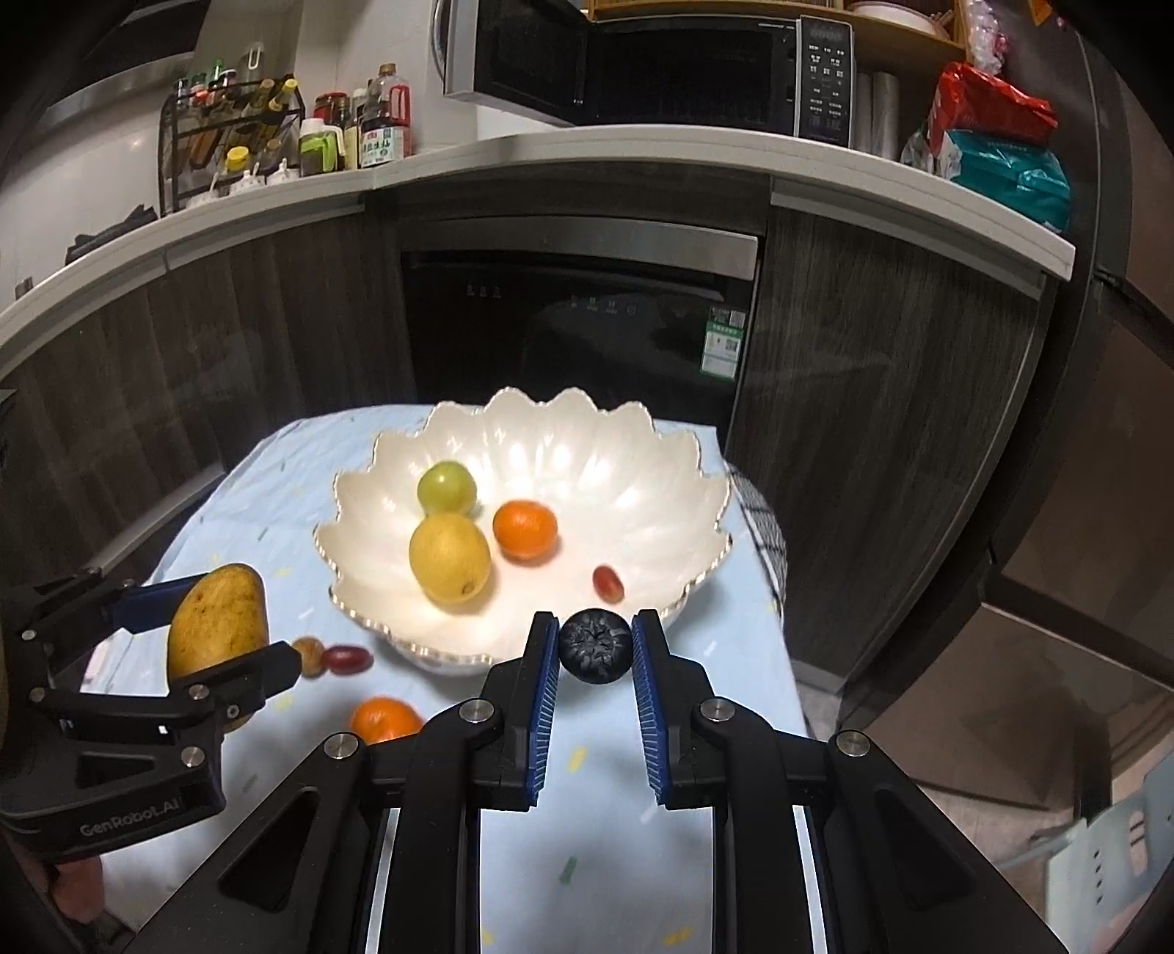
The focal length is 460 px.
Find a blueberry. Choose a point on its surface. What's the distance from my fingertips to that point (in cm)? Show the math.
Where the fingertips would meet: at (598, 630), depth ≈ 12.9 cm
Blueberry: at (596, 637), depth ≈ 11.1 cm
Forward = object depth - fingertip depth = 11.1 - 12.9 = -1.8 cm
Right of the fingertips ≈ 0.0 cm
Down from the fingertips ≈ -0.3 cm
Distance = √(forward² + right² + down²) = √((-1.8)² + 0.0² + (-0.3)²) = 1.8 cm
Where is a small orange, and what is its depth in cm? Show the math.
Location: (523, 525)
Opposite edges: (493, 530), (558, 530)
Size in pixels = 558 - 493 = 65 px
True size ≈ 4.5 cm
Distance = focal length × true size / size in pixels = 460 × 4.5 / 65 = 31.8 cm
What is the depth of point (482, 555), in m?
0.279
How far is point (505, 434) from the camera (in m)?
0.404
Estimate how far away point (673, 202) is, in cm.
41.4
